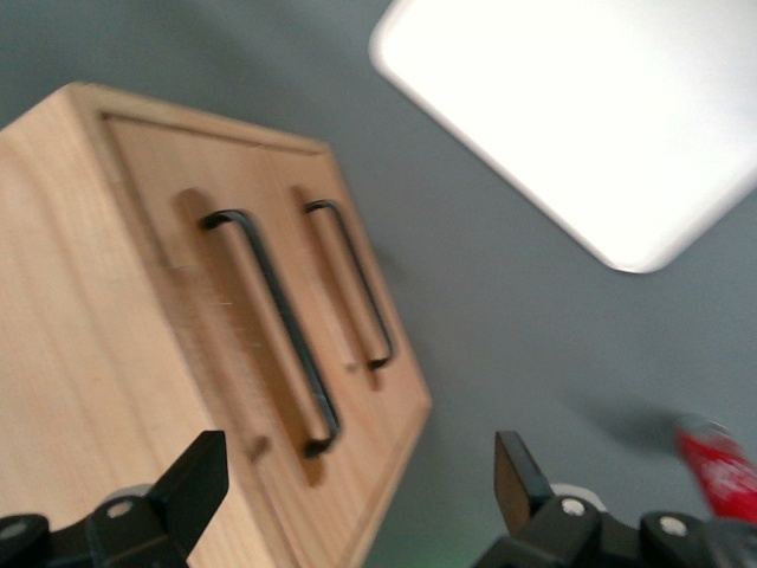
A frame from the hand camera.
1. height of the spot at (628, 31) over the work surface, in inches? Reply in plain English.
Its height is 0.0 inches.
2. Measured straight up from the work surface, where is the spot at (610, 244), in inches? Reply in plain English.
Its height is 0.0 inches.
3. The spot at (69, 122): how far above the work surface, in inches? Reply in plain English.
It's 13.6 inches up.
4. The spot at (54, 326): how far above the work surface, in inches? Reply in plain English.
Its height is 13.6 inches.
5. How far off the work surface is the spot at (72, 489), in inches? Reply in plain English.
Its height is 13.7 inches.
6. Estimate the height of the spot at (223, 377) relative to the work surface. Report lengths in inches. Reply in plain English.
It's 12.9 inches up.
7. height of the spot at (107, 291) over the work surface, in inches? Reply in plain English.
Its height is 13.6 inches.
